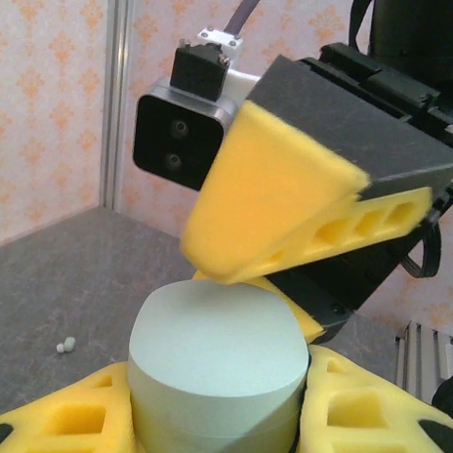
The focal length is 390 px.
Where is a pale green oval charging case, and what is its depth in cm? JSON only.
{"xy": [219, 375], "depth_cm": 6.9}
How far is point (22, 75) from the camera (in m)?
0.656
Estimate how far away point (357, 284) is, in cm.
15.3
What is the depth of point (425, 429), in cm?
6.0
